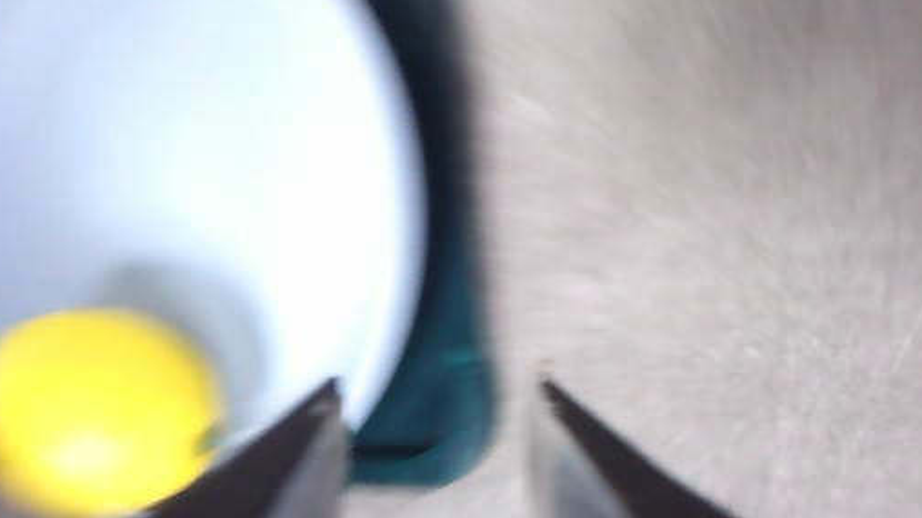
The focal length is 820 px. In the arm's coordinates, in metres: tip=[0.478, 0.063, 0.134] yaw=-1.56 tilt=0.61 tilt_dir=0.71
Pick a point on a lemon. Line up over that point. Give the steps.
Lemon: at (90, 413)
Spot straight below the gripper: (604, 381)
Offset right in the picture: about -0.127 m
Offset up in the picture: about -0.010 m
Picture right, in the arm's axes = (cos(yaw), sin(yaw)) = (cos(-1.56), sin(-1.56)) = (0.011, -1.000)
Picture up, in the arm's axes = (-sin(yaw), cos(yaw)) = (1.000, 0.011)
Move = offset right * picture right + offset up * picture up = -0.127 * (0.011, -1.000) + (-0.010) * (1.000, 0.011) = (-0.011, 0.127) m
Target = tip + move = (0.478, 0.063) + (-0.011, 0.127) = (0.467, 0.190) m
Distance to move = sqrt((-0.011)^2 + 0.127^2) = 0.127 m
Lined up to begin with (within 0.02 m)? 0.127 >= 0.02, so no
